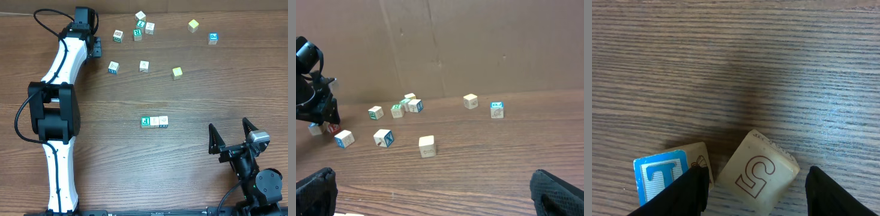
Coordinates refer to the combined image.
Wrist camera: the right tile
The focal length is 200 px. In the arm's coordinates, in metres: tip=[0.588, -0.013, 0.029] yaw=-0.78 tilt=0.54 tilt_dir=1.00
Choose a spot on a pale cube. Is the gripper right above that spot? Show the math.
Pale cube: at (758, 174)
Spot straight below the gripper: (748, 177)
Error right in the image: about 0.006 m
Error up in the image: about 0.003 m
Image right, in the arm's axes = (cos(yaw), sin(yaw)) = (cos(-0.78), sin(-0.78)) = (0.711, -0.703)
Image up, in the arm's axes = (-sin(yaw), cos(yaw)) = (0.703, 0.711)
Move = error right * image right + error up * image up = 0.006 * (0.711, -0.703) + 0.003 * (0.703, 0.711) = (0.006, -0.002) m
Goal = tip + move = (0.588, -0.013) + (0.006, -0.002) = (0.594, -0.015) m
Length of the move = sqrt(0.006^2 + (-0.002)^2) = 0.006 m
Lined up (within 0.02 m)? 0.006 < 0.02, so yes
